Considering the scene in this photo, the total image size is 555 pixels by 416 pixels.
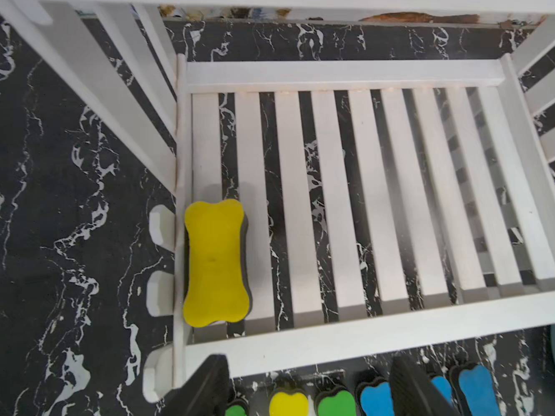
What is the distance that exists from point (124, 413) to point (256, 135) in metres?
0.277

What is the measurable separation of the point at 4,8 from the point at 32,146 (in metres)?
0.346

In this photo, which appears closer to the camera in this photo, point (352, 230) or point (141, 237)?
point (352, 230)

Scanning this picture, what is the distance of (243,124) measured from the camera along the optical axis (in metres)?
0.222

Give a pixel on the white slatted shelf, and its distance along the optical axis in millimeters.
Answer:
(374, 191), 204 millimeters

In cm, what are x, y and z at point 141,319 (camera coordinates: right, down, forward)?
(-13.8, 10.9, 30.9)

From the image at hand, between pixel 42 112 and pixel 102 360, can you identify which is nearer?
pixel 102 360

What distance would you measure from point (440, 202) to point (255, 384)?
243mm

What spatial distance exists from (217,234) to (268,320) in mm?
63

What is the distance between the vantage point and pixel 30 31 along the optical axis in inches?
3.63

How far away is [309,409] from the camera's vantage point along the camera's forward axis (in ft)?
0.912

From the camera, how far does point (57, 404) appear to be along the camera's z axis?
28.9 centimetres

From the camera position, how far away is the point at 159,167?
170mm

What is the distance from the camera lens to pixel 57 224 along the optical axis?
338 millimetres

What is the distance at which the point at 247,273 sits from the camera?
7.59 inches

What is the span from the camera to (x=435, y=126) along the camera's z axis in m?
0.221

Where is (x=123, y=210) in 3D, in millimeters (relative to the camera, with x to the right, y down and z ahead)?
(-171, 3, 342)

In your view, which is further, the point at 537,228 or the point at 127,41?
the point at 537,228
